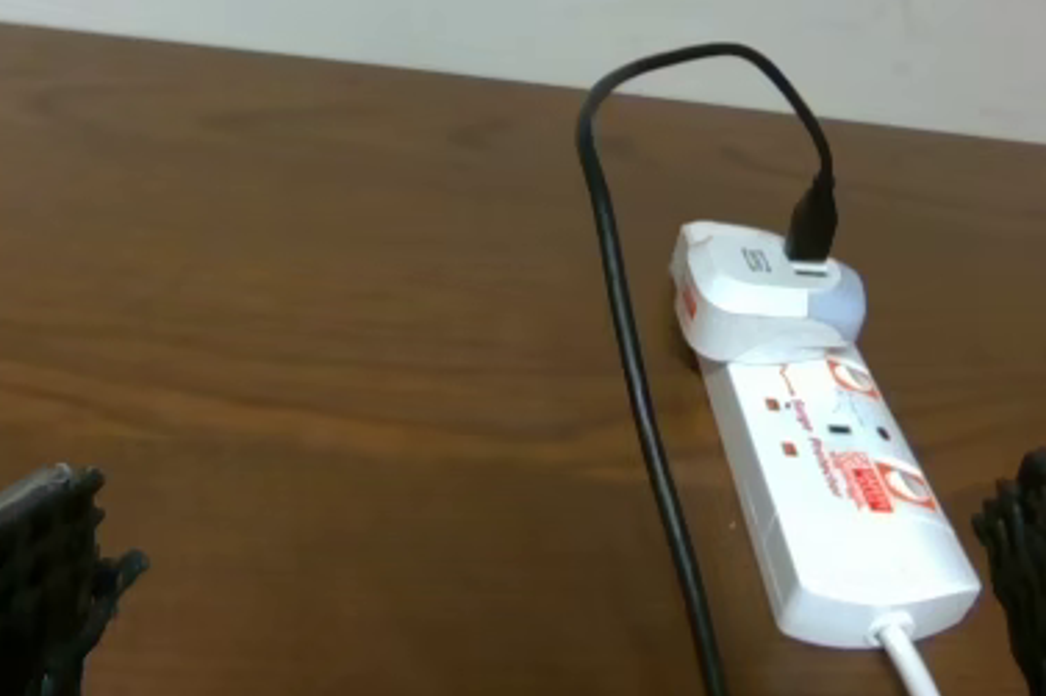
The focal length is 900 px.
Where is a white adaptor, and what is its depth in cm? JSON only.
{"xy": [872, 583], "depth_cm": 26.9}
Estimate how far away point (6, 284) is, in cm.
37.0
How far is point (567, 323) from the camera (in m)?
0.39
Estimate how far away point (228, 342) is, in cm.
35.5
